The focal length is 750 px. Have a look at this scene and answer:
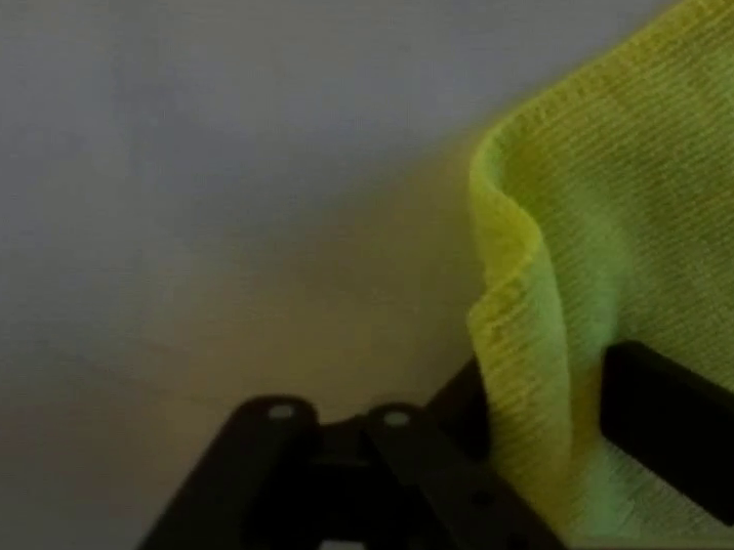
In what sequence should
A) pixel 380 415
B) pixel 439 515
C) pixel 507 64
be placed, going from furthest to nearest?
pixel 507 64 > pixel 380 415 > pixel 439 515

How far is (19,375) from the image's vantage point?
0.165 meters

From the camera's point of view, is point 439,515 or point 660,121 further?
point 660,121

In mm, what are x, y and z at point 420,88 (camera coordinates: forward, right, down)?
(149, 11, -37)

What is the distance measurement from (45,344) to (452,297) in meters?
0.086

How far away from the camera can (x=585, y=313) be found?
15.1cm

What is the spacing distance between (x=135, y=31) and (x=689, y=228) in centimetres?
11.6

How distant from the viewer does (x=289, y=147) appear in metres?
0.152

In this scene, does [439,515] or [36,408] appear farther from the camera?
[36,408]

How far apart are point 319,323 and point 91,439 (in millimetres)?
56

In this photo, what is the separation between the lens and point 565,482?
0.151 meters

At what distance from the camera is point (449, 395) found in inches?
5.58

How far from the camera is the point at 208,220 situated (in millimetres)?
156

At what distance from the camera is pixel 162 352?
0.535 feet

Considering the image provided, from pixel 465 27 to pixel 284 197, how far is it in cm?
4.9

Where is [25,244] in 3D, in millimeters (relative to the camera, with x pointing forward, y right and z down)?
(158, -69, -6)

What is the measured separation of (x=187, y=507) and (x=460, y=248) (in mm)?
78

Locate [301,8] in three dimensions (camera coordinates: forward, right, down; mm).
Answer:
(146, -12, -51)

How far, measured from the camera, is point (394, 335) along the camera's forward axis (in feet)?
0.528

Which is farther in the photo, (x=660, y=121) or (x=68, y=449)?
(x=68, y=449)

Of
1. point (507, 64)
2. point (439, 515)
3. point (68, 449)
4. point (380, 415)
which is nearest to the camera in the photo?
point (439, 515)

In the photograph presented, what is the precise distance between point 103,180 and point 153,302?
0.027m

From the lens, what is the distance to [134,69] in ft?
0.490
